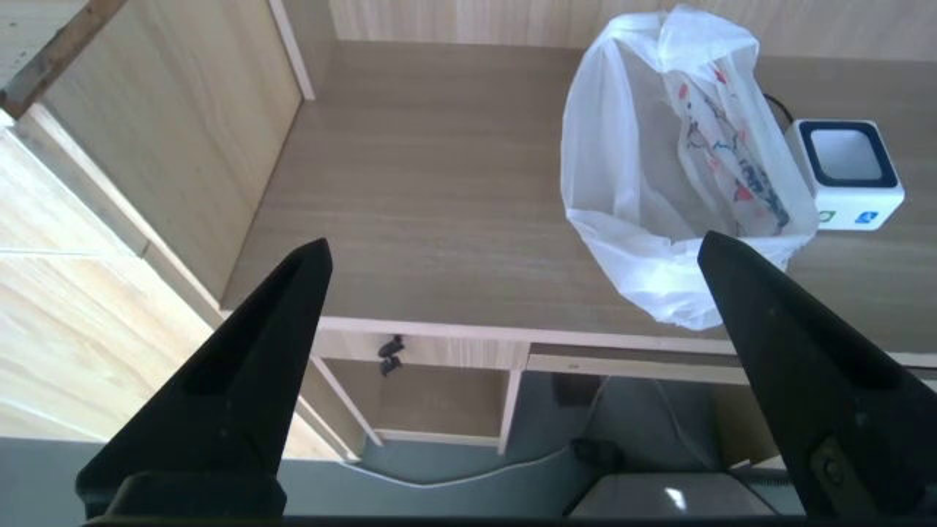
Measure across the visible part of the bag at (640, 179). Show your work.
True span ≈ 20.7 cm
Opposite edges: (565, 206), (779, 131)
Span in pixels = √((779 - 565)² + (206 - 131)²) = 227 px
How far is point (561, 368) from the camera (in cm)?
57.2
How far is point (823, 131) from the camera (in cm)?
51.0
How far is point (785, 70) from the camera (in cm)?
66.8
